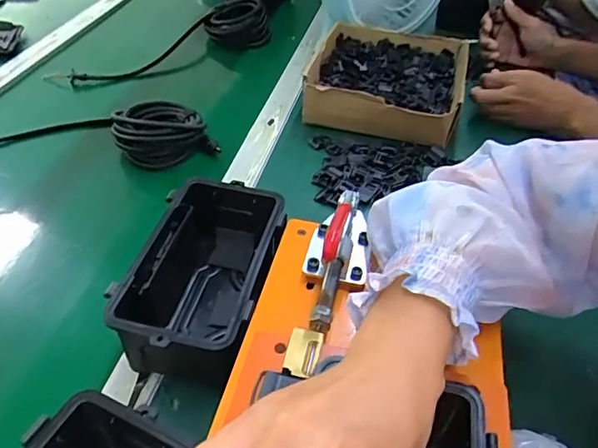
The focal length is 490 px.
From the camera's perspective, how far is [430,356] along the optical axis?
0.263m

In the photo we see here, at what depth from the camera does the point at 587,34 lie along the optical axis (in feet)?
3.223

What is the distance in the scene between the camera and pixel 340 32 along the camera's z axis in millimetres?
780

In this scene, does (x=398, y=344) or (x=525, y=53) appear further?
(x=525, y=53)

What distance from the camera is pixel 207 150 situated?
637 mm

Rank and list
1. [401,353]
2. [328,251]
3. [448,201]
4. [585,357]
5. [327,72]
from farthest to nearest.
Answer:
[327,72] > [585,357] > [448,201] > [328,251] > [401,353]

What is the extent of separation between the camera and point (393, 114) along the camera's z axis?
61.2cm

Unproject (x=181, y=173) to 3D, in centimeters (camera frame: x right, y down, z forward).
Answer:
(-15.1, -6.5, 63.8)

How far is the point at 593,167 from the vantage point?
32.0 cm

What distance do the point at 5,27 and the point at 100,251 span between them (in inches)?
18.36

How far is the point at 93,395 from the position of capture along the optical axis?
31.4 centimetres

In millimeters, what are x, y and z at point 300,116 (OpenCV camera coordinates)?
(2, -150, 691)

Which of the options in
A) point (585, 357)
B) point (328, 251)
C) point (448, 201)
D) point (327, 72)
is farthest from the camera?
point (327, 72)

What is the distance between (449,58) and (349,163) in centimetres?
28.3

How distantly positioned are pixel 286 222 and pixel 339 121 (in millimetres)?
279

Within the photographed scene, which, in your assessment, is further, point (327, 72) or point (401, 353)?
point (327, 72)

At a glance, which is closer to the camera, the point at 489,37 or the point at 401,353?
the point at 401,353

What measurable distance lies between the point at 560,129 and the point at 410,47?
0.253m

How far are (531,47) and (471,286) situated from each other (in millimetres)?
640

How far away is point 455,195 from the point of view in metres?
0.332

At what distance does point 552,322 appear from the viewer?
40.9 cm

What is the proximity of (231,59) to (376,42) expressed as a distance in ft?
0.899

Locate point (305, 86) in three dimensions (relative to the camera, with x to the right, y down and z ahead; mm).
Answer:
(8, -179, 642)
